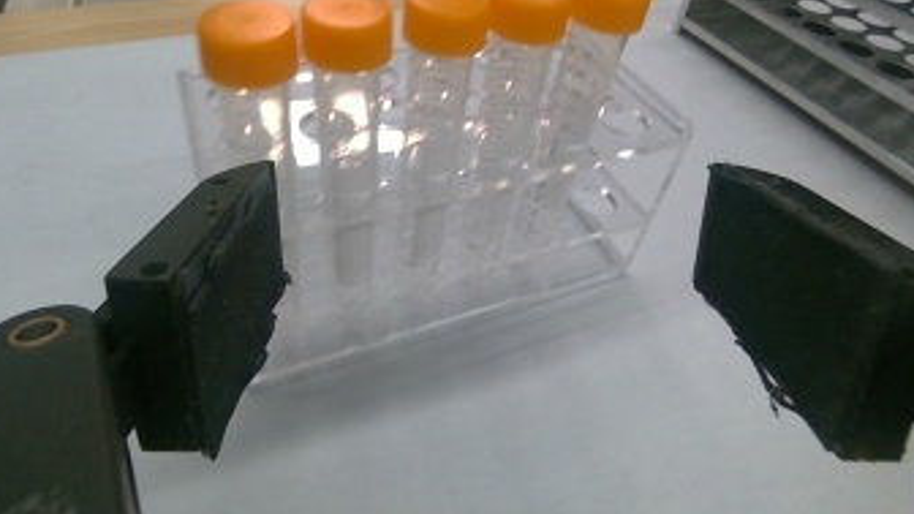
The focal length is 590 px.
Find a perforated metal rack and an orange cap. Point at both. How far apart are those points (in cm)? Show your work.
Perforated metal rack: pixel (863, 28), depth ≈ 31.6 cm
Orange cap: pixel (346, 17), depth ≈ 12.9 cm
Offset in the image plane ≈ 25.7 cm
Depth offset = 31.6 − 12.9 = 18.7 cm
Total distance = √(offset in the image plane² + depth offset²) = √(25.7² + 18.7²) = 31.8 cm
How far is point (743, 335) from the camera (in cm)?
9.0
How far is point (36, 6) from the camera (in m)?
1.779
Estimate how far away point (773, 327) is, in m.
0.083
